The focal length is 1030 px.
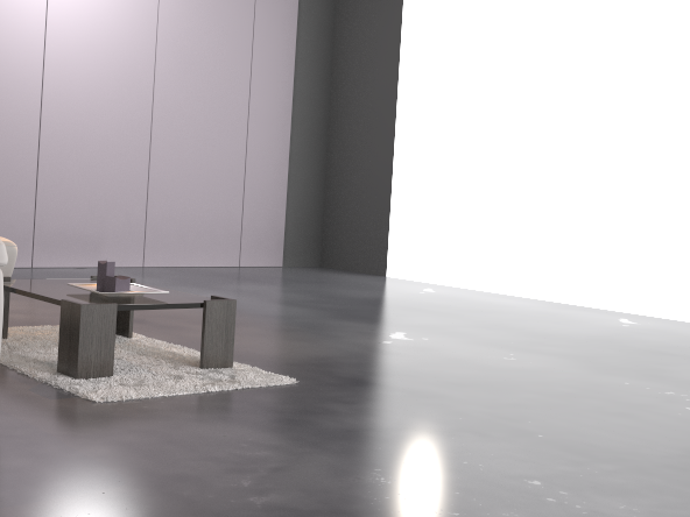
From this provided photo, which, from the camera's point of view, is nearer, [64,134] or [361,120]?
[64,134]

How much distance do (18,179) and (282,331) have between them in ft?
10.6

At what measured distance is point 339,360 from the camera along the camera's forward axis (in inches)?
179

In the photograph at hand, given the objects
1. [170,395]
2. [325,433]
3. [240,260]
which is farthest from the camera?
[240,260]

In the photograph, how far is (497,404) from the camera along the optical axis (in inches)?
152

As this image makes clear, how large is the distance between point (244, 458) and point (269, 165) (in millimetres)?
6519

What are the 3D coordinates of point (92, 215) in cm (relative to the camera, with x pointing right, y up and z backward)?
(-199, 33, -800)

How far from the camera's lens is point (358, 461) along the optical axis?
2.90m

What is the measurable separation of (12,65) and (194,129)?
1.71 metres

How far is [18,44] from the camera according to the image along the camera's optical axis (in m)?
7.42

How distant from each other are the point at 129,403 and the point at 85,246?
4824mm

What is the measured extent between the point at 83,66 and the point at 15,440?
5501 millimetres

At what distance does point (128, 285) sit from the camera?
406 cm

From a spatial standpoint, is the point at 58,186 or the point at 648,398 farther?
the point at 58,186

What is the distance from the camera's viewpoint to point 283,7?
30.0 ft

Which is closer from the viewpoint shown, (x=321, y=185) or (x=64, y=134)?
(x=64, y=134)

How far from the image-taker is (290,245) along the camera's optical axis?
9.49 metres

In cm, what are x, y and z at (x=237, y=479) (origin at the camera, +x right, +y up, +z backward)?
(-27, -56, -263)

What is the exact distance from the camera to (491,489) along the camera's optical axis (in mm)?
2739

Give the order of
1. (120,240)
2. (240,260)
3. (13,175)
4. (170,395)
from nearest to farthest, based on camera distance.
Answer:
1. (170,395)
2. (13,175)
3. (120,240)
4. (240,260)

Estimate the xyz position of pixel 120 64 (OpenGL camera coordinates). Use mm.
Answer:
(-1786, 1546, -8043)

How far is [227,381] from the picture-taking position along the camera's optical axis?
3844 millimetres

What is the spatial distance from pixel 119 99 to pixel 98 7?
740mm
